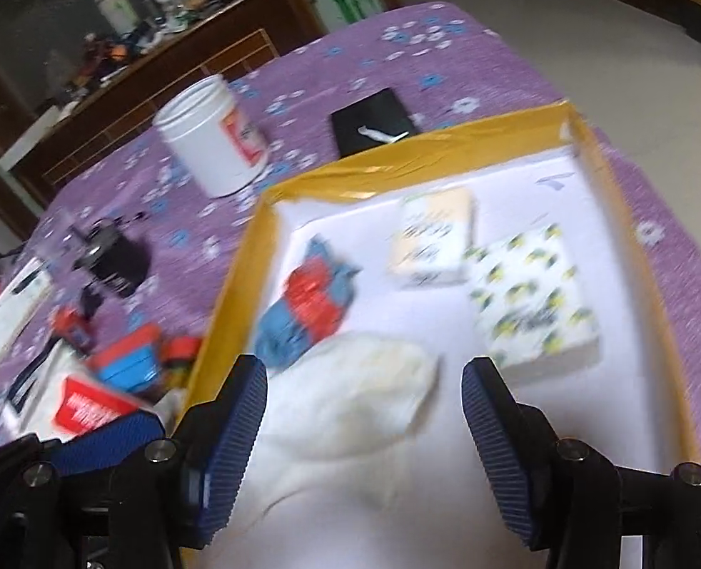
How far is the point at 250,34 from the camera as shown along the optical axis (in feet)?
3.556

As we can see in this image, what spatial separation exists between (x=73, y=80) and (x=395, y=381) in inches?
65.42

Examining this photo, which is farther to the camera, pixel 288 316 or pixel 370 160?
pixel 370 160

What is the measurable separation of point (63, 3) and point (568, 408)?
1705 mm

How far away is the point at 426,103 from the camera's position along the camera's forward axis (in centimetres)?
38.5

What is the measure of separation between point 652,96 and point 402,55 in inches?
56.25

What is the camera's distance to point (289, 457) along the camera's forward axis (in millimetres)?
206

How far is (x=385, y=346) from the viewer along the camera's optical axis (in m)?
0.210

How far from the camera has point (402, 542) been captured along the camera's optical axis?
0.171 meters

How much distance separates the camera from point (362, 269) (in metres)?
0.285

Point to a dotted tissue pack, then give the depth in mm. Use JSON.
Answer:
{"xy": [536, 303], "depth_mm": 185}

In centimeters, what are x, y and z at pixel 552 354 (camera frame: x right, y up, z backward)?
(8.5, -3.0, -17.0)

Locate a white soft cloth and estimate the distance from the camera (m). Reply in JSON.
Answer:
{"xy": [362, 402], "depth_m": 0.195}

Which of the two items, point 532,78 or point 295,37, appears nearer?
point 532,78

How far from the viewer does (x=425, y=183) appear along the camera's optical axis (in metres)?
0.298

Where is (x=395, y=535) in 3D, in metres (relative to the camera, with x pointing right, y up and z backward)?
(0.019, -0.113, -0.174)

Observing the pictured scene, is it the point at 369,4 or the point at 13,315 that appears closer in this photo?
the point at 13,315

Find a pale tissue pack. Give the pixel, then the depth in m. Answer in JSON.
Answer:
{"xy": [434, 232], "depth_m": 0.248}

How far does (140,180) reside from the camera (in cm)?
58.1

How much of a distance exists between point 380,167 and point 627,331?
0.194m
